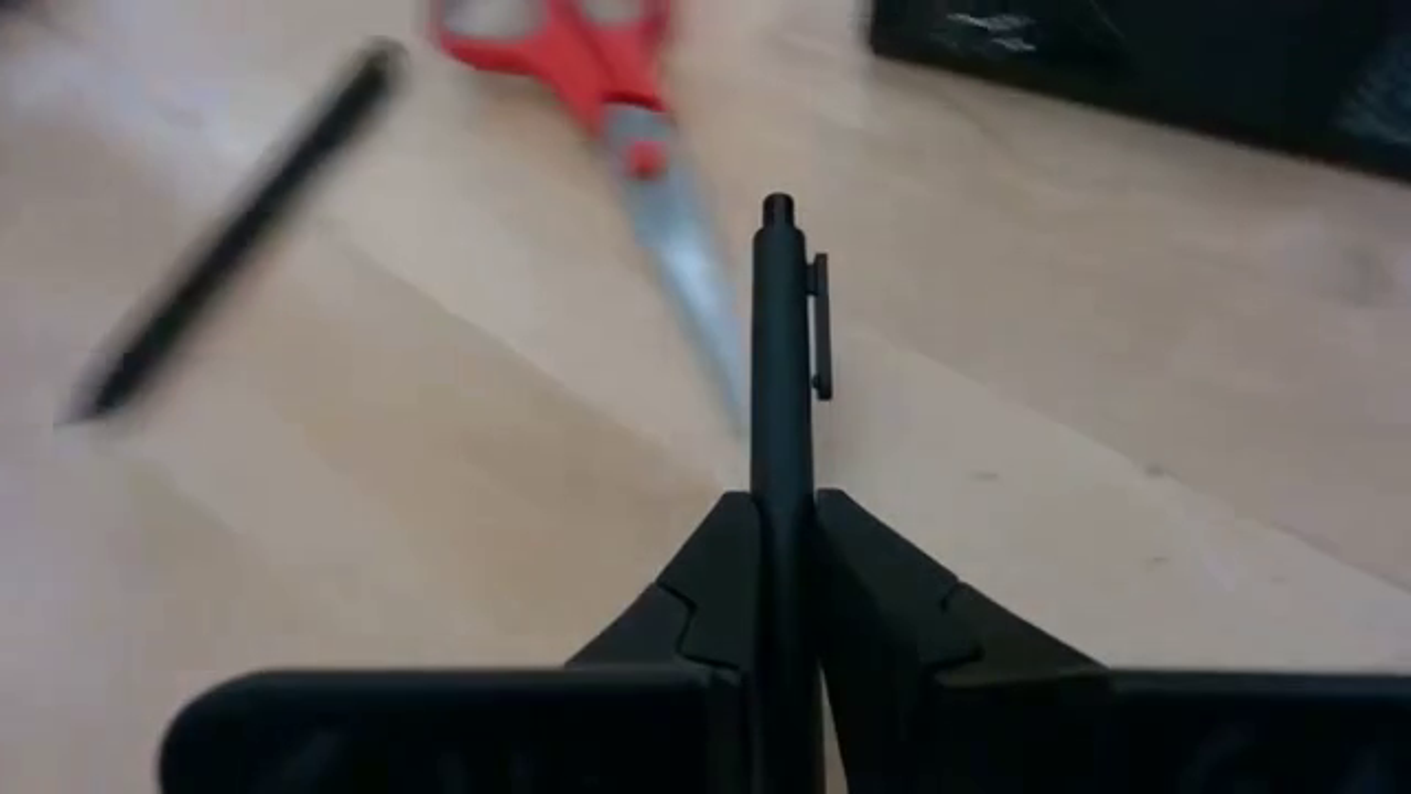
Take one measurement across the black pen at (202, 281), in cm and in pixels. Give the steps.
True size ≈ 15.2 cm
Opposite edges: (89, 418), (400, 45)
Size in the image = √((400 - 89)² + (418 - 45)²) = 486 px
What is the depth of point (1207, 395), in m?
0.131
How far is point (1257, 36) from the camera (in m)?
0.161
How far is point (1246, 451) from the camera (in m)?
0.125
